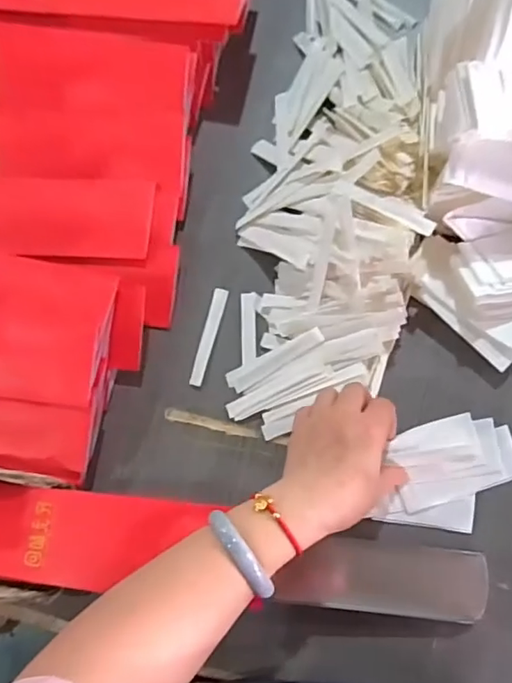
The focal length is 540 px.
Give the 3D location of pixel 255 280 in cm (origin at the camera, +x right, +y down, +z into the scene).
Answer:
(0.3, -4.9, 51.2)

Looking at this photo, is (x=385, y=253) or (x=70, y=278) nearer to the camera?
(x=385, y=253)

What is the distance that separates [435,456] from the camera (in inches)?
16.92

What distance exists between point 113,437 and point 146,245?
177 millimetres

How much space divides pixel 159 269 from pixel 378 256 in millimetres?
196

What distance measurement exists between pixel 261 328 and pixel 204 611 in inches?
10.02

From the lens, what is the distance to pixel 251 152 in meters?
0.55

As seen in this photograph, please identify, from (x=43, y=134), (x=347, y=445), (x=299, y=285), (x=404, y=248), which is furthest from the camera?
(x=43, y=134)

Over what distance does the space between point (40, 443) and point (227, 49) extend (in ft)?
1.36

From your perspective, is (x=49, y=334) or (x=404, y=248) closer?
(x=404, y=248)

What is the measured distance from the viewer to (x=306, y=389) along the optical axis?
466mm

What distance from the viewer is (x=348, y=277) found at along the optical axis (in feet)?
1.49

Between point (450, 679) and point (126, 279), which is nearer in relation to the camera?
point (450, 679)

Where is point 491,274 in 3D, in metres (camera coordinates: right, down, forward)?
(0.187, -0.048, 0.427)

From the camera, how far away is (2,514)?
0.46 metres

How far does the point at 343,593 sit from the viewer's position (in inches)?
29.13

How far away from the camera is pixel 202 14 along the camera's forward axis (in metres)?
0.53

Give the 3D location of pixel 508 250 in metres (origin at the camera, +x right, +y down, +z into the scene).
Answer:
(0.206, -0.069, 0.440)

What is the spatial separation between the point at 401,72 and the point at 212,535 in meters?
0.42

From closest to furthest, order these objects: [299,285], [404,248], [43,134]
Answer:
1. [404,248]
2. [299,285]
3. [43,134]

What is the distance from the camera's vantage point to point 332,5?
574 mm

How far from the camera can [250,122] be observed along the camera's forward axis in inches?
22.01

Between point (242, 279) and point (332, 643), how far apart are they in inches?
12.89
